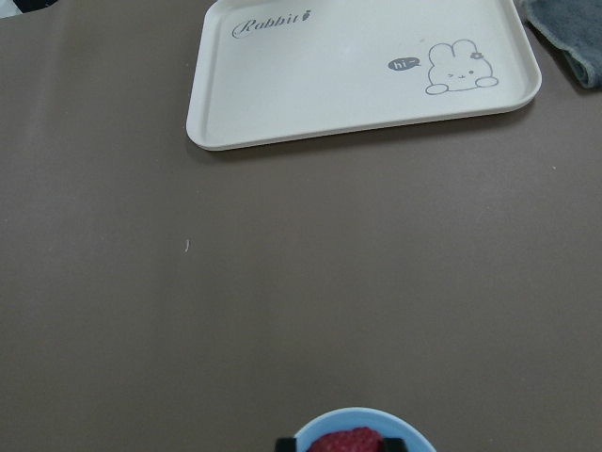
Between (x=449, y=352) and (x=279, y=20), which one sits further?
(x=279, y=20)

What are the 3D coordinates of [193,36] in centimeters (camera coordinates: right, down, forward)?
(-12.1, -21.0, 48.5)

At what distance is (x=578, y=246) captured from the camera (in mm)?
289

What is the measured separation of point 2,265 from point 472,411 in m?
0.391

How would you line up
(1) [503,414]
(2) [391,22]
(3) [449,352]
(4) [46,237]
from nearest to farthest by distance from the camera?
(1) [503,414] → (3) [449,352] → (4) [46,237] → (2) [391,22]

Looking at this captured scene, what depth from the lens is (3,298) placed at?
1.187ft

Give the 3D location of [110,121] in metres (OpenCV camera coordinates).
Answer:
(-0.195, -0.104, 0.443)

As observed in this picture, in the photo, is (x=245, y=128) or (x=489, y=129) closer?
(x=489, y=129)

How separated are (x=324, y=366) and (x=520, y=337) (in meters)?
0.123

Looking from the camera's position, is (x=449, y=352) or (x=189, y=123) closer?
(x=449, y=352)

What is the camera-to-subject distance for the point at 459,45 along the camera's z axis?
1.297 ft

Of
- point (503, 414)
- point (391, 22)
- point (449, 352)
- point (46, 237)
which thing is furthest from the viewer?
point (391, 22)

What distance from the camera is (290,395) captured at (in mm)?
279

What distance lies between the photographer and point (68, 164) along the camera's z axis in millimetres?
425

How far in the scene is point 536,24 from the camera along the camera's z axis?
1.258 ft

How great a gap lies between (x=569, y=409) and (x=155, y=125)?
1.316 ft

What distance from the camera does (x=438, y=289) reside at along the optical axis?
29.4 centimetres

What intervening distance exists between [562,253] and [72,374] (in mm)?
353

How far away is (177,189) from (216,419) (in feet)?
0.637

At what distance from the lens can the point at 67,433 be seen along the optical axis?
0.296 meters

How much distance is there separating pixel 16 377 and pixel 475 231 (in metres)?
0.354

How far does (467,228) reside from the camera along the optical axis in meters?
0.311

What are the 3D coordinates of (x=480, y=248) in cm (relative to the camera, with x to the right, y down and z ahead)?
(12.4, 1.6, 30.2)
